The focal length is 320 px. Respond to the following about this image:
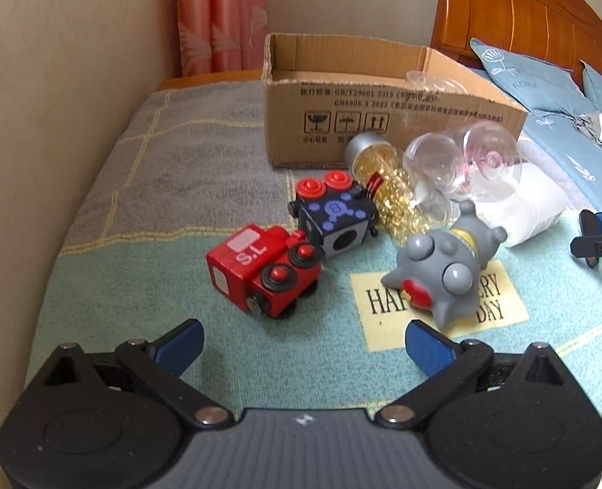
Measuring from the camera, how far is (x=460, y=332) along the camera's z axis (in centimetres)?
16.3

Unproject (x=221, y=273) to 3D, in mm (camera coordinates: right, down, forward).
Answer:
(-42, 15, 162)

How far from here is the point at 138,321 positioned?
163mm

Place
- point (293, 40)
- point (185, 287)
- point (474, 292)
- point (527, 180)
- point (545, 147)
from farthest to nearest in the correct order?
point (545, 147) > point (293, 40) > point (527, 180) > point (185, 287) > point (474, 292)

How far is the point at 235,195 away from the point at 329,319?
12.1cm

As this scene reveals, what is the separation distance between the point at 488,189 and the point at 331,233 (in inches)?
3.92

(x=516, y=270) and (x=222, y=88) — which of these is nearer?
(x=516, y=270)

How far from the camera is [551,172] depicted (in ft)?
0.99

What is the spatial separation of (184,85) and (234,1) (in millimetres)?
236

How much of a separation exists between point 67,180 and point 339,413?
0.941ft

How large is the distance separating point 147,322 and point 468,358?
0.16 m

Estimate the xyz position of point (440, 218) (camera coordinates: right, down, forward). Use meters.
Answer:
(0.088, -0.017, 0.186)

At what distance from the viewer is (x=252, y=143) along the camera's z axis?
28.7 centimetres

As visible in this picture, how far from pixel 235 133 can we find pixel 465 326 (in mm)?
264

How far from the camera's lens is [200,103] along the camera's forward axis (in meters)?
0.35

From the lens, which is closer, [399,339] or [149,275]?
[399,339]

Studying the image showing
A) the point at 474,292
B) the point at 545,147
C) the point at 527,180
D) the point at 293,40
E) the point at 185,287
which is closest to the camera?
the point at 474,292

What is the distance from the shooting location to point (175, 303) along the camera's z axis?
0.567 feet

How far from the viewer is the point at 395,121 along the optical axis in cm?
23.3

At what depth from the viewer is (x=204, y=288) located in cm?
18.0

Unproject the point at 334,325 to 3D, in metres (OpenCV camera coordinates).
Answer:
(0.019, 0.044, 0.169)

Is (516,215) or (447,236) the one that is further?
(516,215)

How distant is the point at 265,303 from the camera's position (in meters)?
0.15
